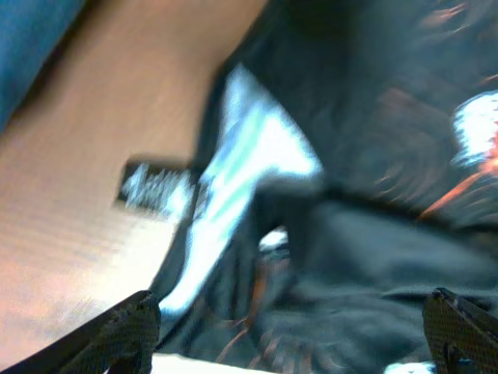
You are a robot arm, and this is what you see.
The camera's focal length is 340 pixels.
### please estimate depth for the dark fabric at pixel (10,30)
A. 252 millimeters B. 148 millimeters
B

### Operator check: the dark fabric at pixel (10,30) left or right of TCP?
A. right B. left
B

